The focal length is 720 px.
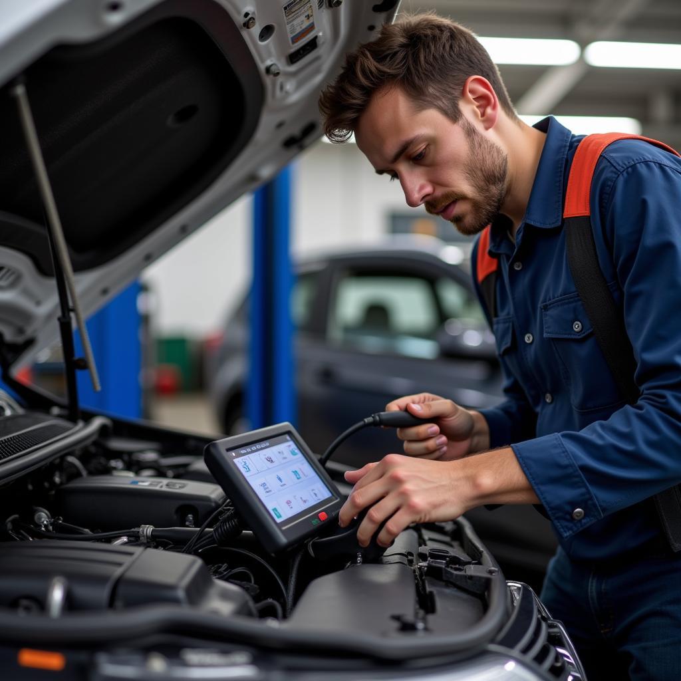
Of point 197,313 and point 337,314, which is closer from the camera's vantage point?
point 337,314

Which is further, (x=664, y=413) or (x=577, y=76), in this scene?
(x=577, y=76)

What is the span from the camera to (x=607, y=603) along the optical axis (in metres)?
1.27

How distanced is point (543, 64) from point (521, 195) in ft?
23.8

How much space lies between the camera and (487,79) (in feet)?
4.46

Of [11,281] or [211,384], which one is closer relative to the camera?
[11,281]

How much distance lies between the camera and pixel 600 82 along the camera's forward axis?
9.30 metres

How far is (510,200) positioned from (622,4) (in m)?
6.14

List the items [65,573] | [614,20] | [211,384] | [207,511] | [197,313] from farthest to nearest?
[197,313], [614,20], [211,384], [207,511], [65,573]

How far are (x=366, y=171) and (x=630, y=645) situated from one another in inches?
441

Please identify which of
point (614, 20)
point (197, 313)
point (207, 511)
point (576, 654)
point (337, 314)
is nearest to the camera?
point (576, 654)

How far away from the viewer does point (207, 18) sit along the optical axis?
117 centimetres

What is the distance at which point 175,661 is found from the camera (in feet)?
2.36

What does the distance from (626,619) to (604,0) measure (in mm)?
6459

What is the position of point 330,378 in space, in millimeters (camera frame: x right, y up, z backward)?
(-53, -193, -3678)

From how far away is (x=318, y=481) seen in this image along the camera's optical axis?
1.27m

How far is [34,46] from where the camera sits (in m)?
0.82

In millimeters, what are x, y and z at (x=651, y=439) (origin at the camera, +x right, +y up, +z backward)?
(442, -140, -1017)

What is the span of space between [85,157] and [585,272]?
3.08 feet

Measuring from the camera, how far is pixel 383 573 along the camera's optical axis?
1.04 m

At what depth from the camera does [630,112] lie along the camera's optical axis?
10.4 meters

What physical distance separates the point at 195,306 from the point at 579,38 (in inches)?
282

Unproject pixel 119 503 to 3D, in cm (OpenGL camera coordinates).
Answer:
(-41, -30, -132)
